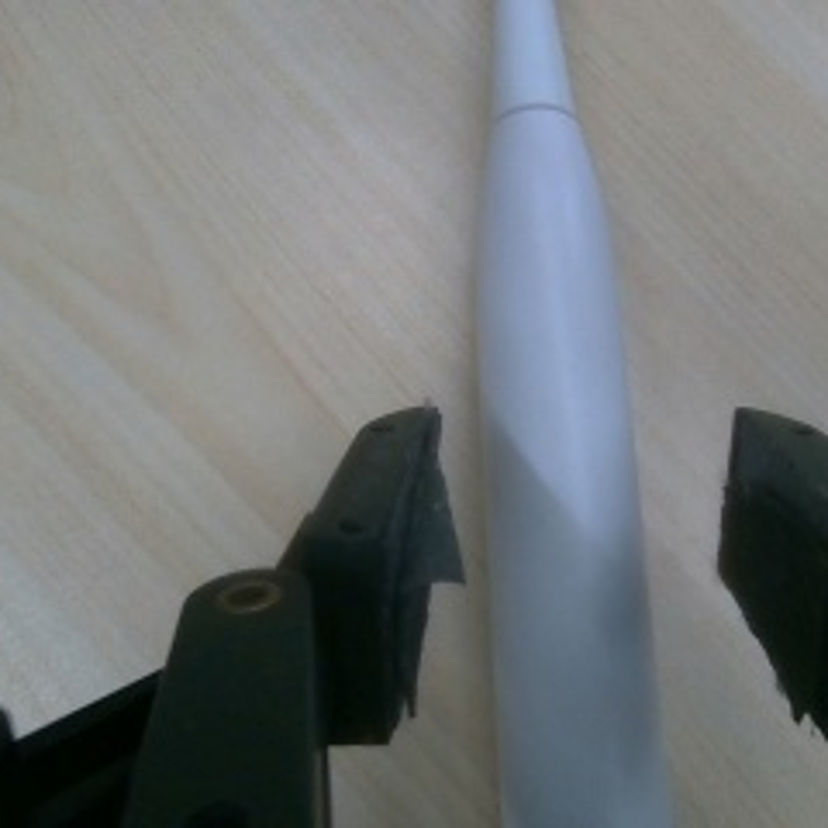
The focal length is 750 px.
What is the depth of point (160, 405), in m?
0.132
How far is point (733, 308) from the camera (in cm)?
14.8
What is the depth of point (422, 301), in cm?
14.1
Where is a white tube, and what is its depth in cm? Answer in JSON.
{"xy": [581, 767], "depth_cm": 11.1}
